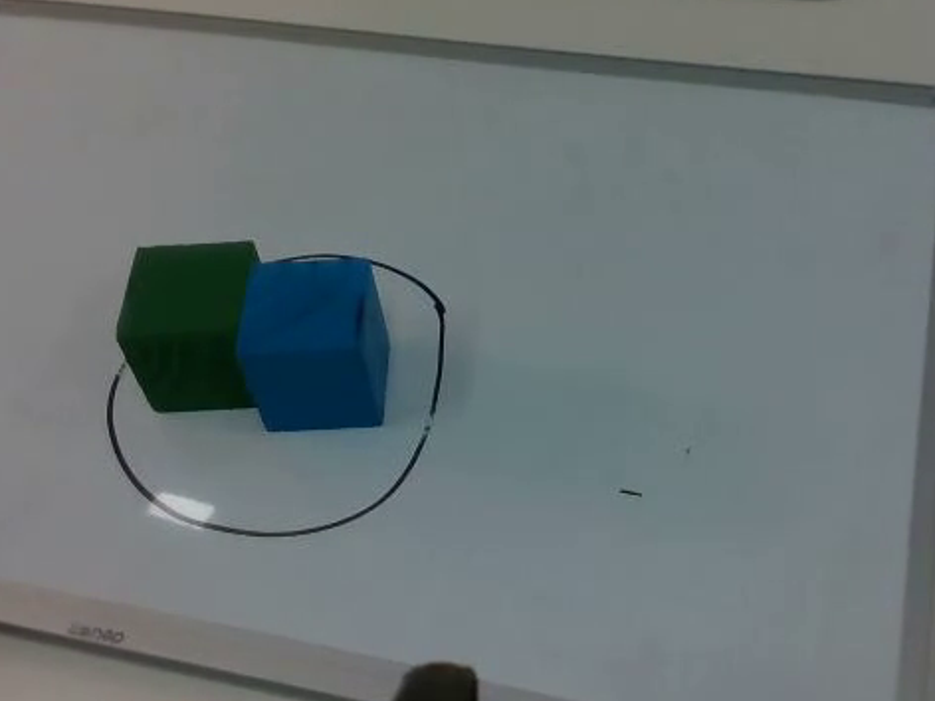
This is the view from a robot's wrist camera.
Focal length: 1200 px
Query: Width across the green cube at (185, 290), please. I need it in cm. Leave out the unit.
Result: 4.7
Query: From where this photo was taken, how far away is the blue cube at (313, 341), in cm? Leave out the unit.
Result: 44.8
Query: Find the distance between the green cube at (185, 290) and the camera. I need it in cm. Leave out the unit.
Result: 47.3
Query: How long is the green cube at (185, 290) in actual size, in cm? Leave out the unit.
Result: 6.6
